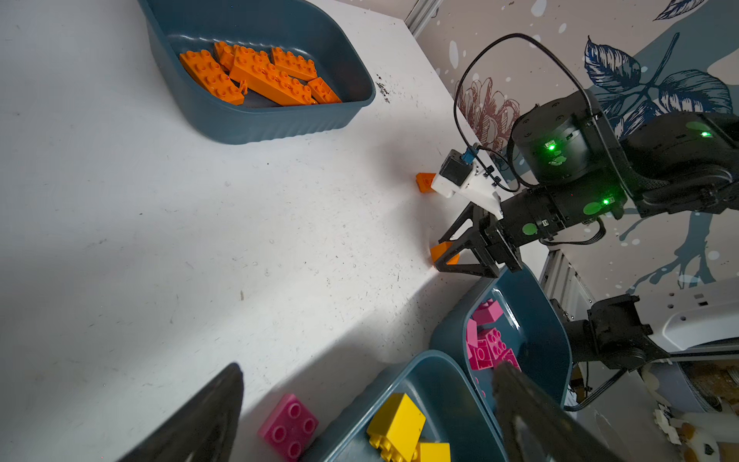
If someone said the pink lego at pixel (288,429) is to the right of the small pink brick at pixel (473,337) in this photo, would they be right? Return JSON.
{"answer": "no"}
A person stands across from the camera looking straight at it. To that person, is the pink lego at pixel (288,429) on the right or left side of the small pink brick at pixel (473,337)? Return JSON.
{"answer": "right"}
